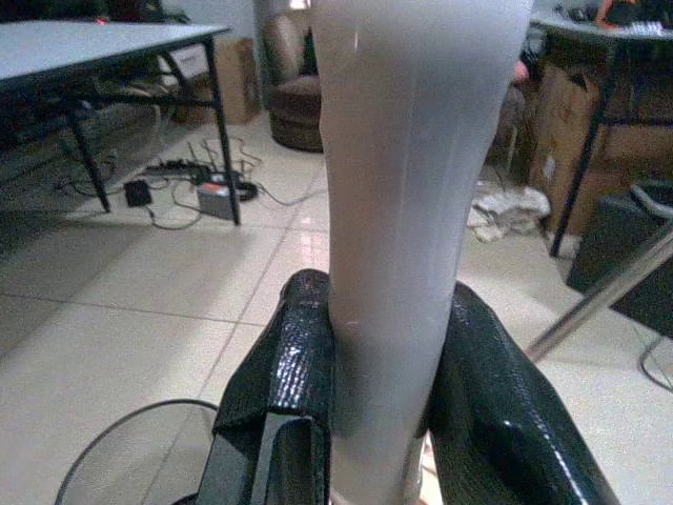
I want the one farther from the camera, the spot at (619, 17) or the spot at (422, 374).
The spot at (619, 17)

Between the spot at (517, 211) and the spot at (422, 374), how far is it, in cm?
About 151.4 cm

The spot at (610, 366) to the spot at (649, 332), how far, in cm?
About 18.5 cm

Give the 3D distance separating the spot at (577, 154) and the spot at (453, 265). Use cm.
About 144.3 cm

